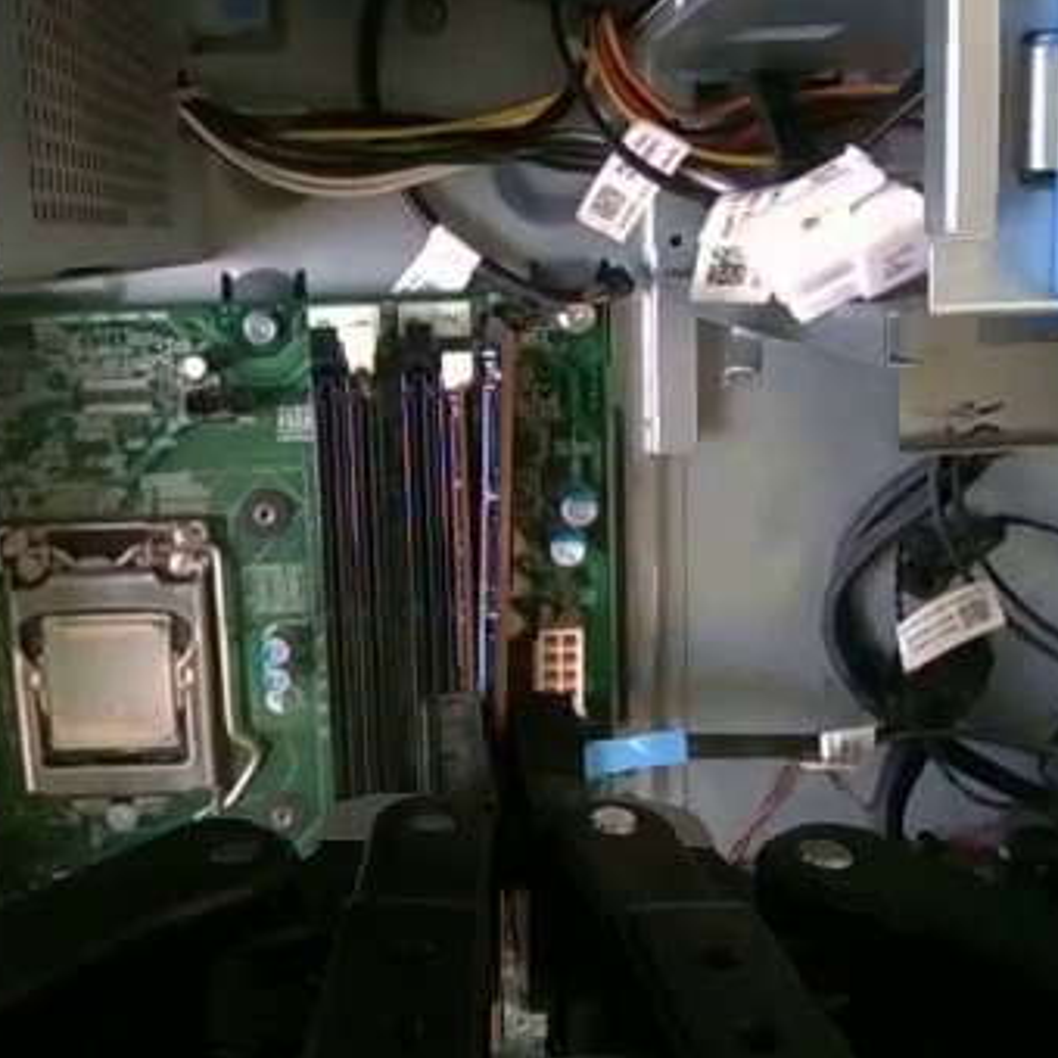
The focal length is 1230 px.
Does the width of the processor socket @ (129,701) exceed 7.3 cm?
Nope.
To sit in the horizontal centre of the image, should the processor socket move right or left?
Right.
